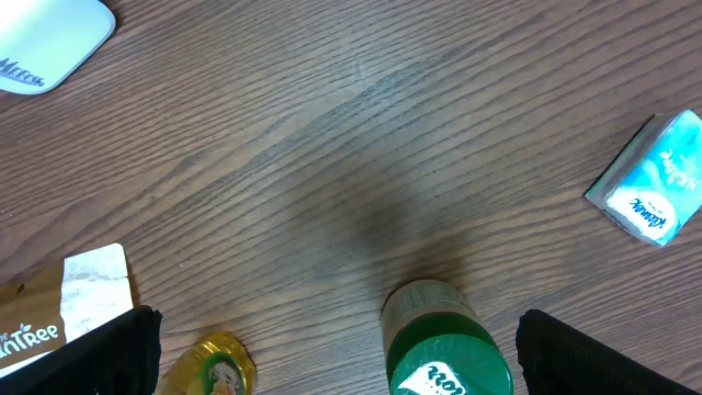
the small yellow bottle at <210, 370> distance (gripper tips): 186 millimetres
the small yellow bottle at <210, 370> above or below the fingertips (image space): below
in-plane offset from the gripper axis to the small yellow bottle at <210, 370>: left: 92 millimetres and down: 132 millimetres
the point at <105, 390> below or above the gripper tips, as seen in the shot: below
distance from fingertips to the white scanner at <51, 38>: 265 millimetres
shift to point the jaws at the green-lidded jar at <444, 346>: right: 49 millimetres and down: 74 millimetres
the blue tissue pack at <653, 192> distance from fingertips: 236 millimetres
